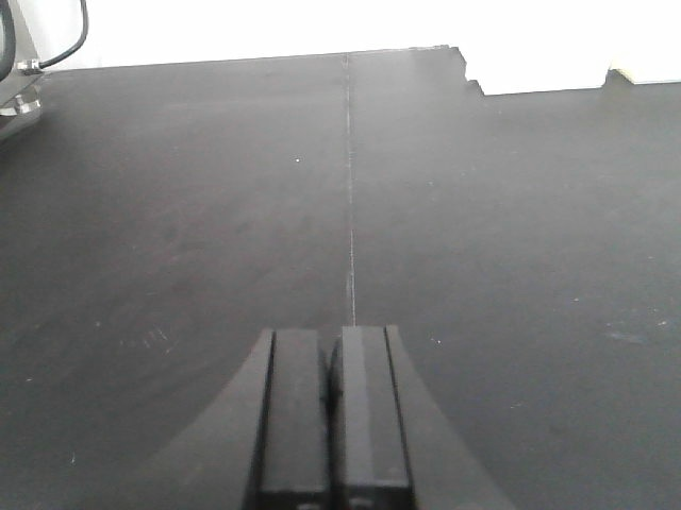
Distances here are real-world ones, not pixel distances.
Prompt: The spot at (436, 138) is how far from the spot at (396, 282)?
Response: It comes to 217 millimetres.

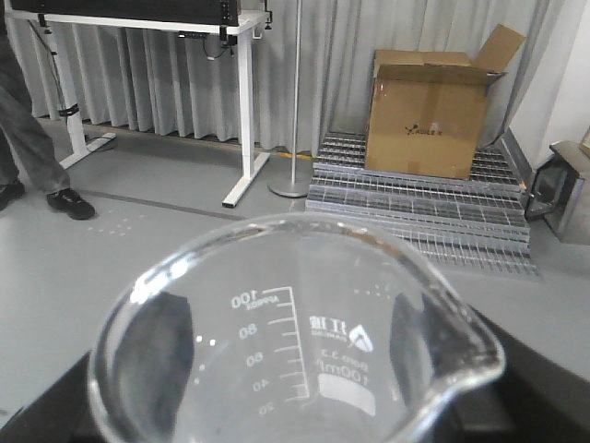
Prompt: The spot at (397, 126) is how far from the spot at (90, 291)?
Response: It comes to 1462 millimetres.

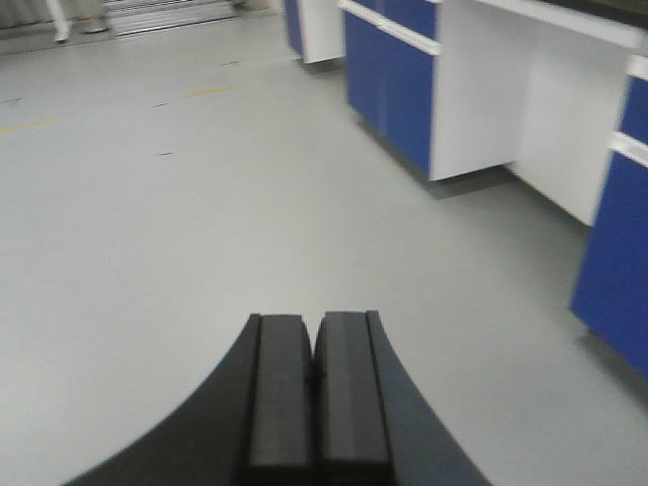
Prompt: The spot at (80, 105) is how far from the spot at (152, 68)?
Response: It comes to 628 millimetres.

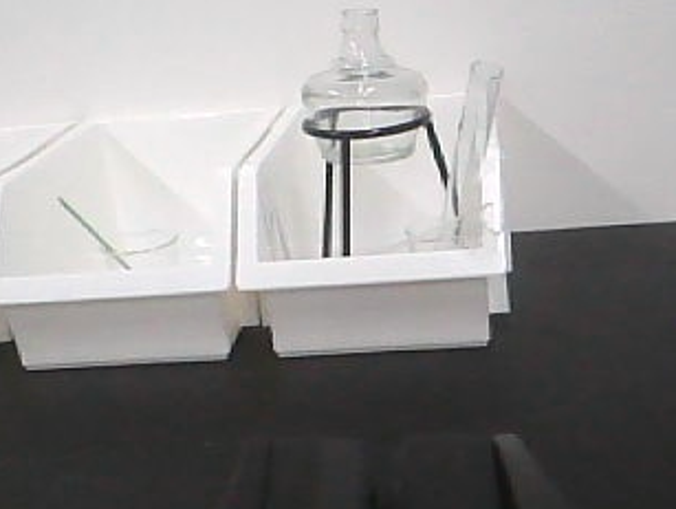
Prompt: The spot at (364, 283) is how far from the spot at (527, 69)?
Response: It comes to 272 millimetres.

